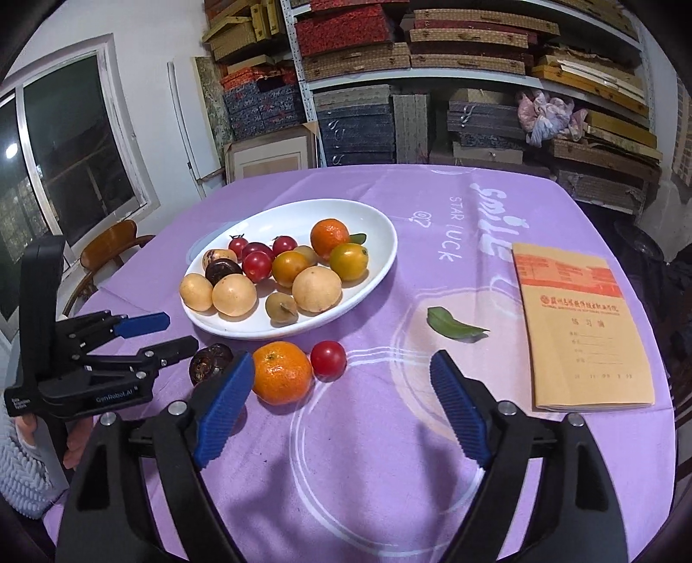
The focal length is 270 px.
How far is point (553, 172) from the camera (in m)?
0.872
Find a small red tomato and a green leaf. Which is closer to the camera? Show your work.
Small red tomato: pixel (328, 356), depth ≈ 19.3 cm
Green leaf: pixel (440, 319), depth ≈ 21.4 cm
Comparison: 19.3 < 21.4
Closer to the camera: small red tomato
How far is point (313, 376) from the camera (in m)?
0.205
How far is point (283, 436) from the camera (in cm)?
16.8
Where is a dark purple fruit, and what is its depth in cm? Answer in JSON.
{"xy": [215, 358], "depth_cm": 20.5}
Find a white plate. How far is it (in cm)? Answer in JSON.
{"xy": [294, 219], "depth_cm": 38.7}
